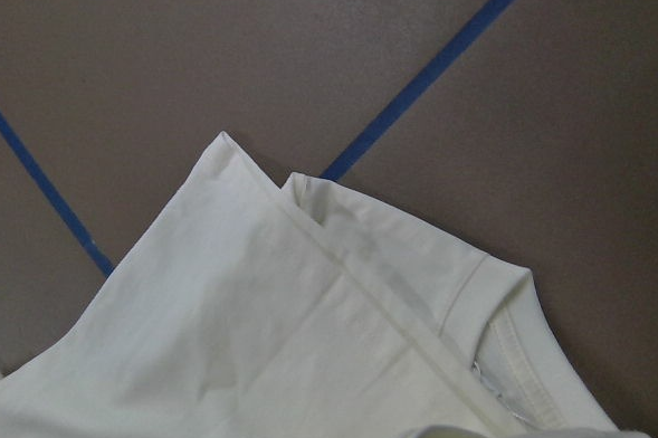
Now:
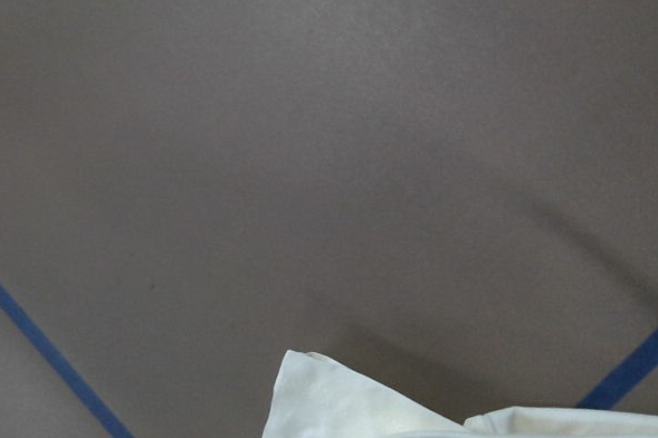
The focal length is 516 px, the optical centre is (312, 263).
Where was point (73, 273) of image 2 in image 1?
[30, 73]
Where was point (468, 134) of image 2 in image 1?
out of view
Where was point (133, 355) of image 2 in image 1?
[64, 130]
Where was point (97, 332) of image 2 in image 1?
[42, 115]
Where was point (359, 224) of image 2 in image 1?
[225, 26]
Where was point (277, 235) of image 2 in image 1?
[171, 37]
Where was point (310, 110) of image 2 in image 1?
out of view
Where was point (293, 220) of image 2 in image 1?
[182, 26]
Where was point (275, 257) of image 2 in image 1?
[167, 53]
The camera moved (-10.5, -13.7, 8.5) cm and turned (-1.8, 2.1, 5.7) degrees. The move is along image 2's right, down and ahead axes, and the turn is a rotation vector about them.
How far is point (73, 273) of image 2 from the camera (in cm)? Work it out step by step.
Match in image 1: (30, 73)
Lens distortion: small
Corrected for the turn = (30, 73) rotated by (1.8, -2.1, -5.7) degrees = (-18, 81)
Shift in y = 81 − 273 = -192 px
Pixels from centre = 81 − 263 = -182 px
Depth = (focal length × move down − pixels from centre × move ahead) ÷ shift = (516 × (-13.7) − (-182) × 8.5) ÷ (-192) = (-7069.2 − (-1547)) ÷ (-192) = -5522.2 ÷ (-192) = 28.8 cm
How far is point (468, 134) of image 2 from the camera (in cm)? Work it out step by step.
Match in image 1: out of view, so can't triangulate
Depth by eye ≈ 22.5 cm
